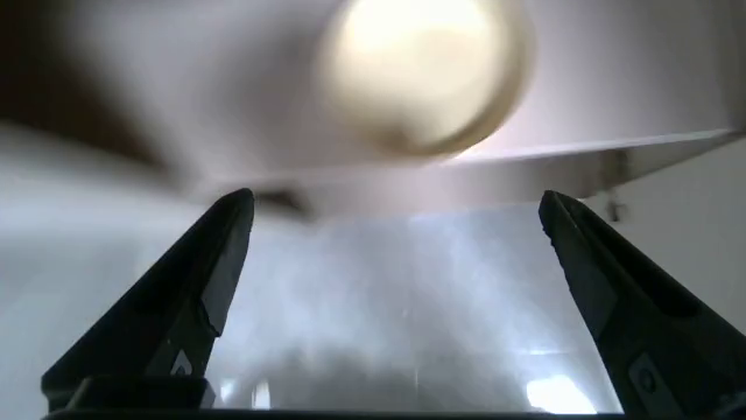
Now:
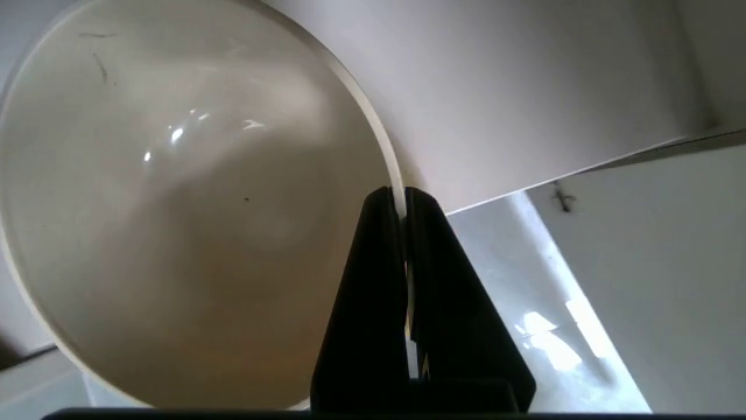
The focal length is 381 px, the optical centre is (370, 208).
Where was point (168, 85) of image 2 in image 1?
out of view
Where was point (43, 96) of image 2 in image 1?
out of view
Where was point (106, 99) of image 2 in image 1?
out of view
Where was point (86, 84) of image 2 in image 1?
out of view
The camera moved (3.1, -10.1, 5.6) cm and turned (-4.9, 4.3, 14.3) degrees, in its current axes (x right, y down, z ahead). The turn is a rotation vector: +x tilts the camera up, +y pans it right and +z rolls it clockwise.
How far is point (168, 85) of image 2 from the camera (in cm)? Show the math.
In image 1: out of view, so can't triangulate
Estimated depth ≈ 16.2 cm
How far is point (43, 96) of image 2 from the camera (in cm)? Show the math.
In image 1: out of view, so can't triangulate
Estimated depth ≈ 14.4 cm
